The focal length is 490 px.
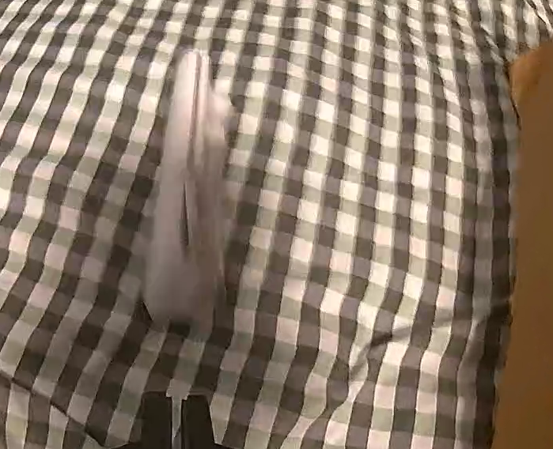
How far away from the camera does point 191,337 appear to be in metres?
0.20

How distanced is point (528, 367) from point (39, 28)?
0.31 m

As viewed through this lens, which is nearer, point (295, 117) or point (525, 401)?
point (525, 401)

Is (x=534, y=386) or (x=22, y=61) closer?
(x=534, y=386)

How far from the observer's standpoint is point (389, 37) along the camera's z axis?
0.952 feet

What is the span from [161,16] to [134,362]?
0.669ft

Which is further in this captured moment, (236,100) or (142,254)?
(236,100)

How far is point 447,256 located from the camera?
9.25 inches

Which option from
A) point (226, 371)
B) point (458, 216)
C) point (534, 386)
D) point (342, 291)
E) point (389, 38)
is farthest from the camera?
point (389, 38)

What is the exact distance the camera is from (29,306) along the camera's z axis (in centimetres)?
19.2

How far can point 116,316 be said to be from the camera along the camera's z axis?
7.81 inches

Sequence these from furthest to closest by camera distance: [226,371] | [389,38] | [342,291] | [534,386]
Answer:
1. [389,38]
2. [342,291]
3. [226,371]
4. [534,386]

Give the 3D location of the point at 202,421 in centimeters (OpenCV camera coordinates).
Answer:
(-1.6, 4.5, 10.5)

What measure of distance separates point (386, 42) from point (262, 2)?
8.0 centimetres

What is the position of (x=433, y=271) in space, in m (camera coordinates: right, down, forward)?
(0.078, 0.021, 0.231)

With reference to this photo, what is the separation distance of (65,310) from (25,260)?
0.104 feet

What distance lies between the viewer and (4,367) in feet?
0.57

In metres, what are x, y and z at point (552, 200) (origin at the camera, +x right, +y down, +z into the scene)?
(0.123, -0.014, 0.191)

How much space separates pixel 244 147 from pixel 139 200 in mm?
58

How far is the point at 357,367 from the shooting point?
0.20 meters

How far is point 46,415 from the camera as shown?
0.556 feet

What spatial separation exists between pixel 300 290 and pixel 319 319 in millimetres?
15

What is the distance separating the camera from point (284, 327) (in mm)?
206
